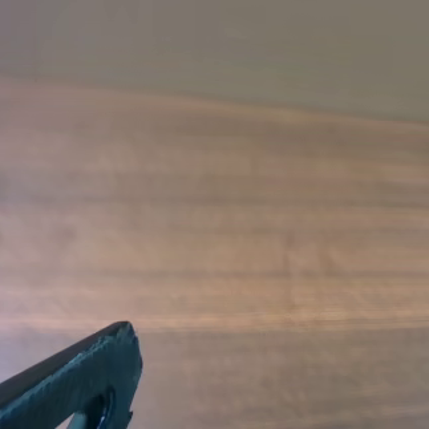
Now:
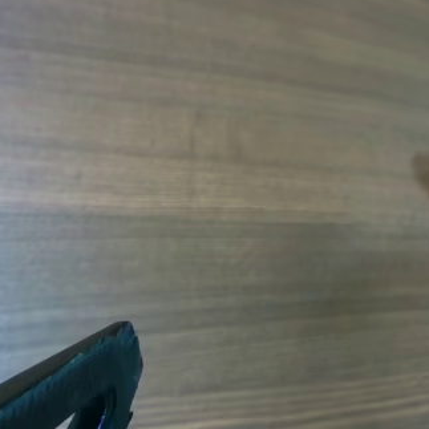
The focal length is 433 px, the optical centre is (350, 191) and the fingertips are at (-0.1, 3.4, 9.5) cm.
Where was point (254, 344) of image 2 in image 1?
out of view
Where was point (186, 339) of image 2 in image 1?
out of view
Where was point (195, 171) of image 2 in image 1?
[291, 288]
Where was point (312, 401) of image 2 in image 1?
out of view
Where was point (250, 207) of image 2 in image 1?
[351, 316]
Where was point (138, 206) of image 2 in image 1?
[239, 322]
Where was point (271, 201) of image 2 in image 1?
[372, 309]
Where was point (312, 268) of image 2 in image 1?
out of view
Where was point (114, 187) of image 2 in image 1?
[215, 307]
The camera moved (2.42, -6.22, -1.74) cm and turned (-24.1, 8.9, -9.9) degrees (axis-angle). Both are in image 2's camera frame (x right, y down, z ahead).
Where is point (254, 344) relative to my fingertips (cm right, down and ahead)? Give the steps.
Match in image 1: out of view, so can't triangulate
Depth by eye ≈ 28.6 cm
Right of the camera = (x - centre x) · depth / focal length = (254 - 350) · 28.6 / 433 = -6.3 cm
Down from the camera = (y - centre y) · depth / focal length = (344 - 191) · 28.6 / 433 = 10.1 cm
From the fingertips = (right, down, depth) - fingertips = (-6.3, 10.1, 28.6) - (-0.1, 3.4, 9.5) = (-6.2, 6.7, 19.1) cm
If I closed now, would that point be between the fingertips? no
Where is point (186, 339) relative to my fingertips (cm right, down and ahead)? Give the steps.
Match in image 1: out of view, so can't triangulate
Depth by eye ≈ 27.0 cm
Right of the camera = (x - centre x) · depth / focal length = (186 - 350) · 27.0 / 433 = -10.2 cm
Down from the camera = (y - centre y) · depth / focal length = (339 - 191) · 27.0 / 433 = 9.2 cm
From the fingertips = (right, down, depth) - fingertips = (-10.2, 9.2, 27.0) - (-0.1, 3.4, 9.5) = (-10.1, 5.8, 17.5) cm
If I closed now, would that point be between the fingertips? no
